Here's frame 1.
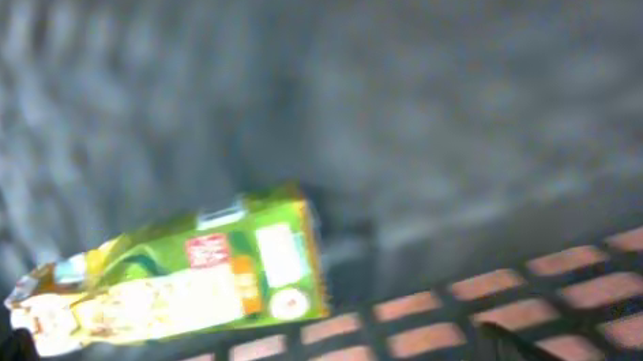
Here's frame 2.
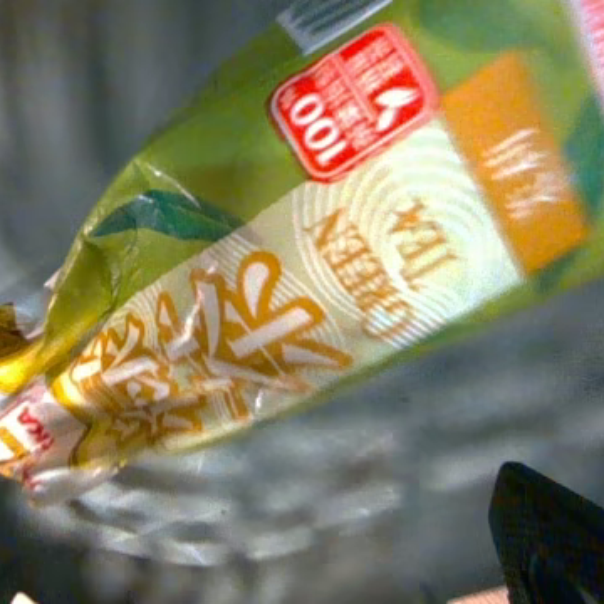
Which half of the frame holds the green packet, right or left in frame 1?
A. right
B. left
B
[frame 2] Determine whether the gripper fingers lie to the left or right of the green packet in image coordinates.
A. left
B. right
A
